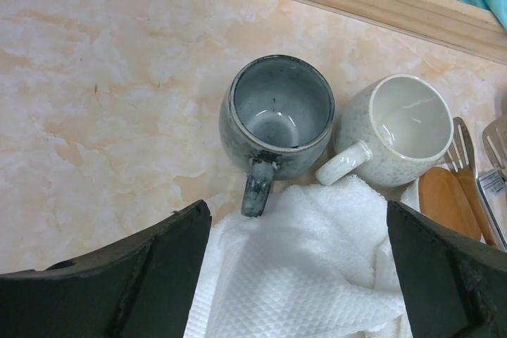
Question: If the camera swivels sideways, in which direction, left or right, is the white mug at (403,127) lost before it is ever centred?
Answer: Left

Question: Seen from the reverse side of a transparent slide of this photo, which side of the grey mug at (278,113) is the white mug at (403,127) on: right or left?
Answer: Left

